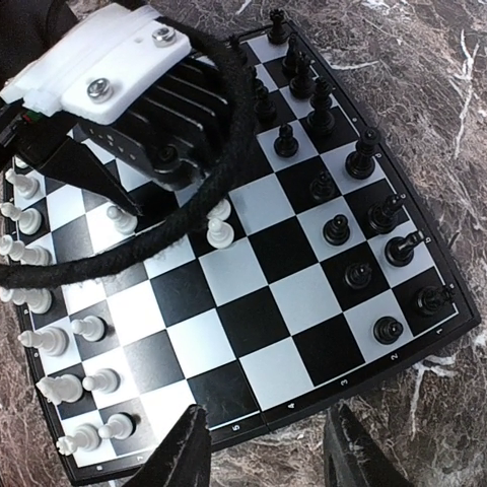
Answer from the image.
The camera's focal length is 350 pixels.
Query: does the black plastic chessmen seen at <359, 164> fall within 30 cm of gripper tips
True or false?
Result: True.
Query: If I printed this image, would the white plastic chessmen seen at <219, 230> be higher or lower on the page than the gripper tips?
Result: Higher.
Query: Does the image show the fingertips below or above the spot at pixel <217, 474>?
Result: Above.
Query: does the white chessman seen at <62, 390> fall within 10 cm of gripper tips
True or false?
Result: False.
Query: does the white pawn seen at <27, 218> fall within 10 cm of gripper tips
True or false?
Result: False.
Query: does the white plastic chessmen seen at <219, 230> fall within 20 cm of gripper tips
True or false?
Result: True.
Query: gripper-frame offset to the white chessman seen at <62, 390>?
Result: 12.0 cm left, 6.3 cm down and 5.3 cm forward.
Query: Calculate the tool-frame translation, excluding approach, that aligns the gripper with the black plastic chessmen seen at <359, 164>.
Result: 5.6 cm right and 4.4 cm up.
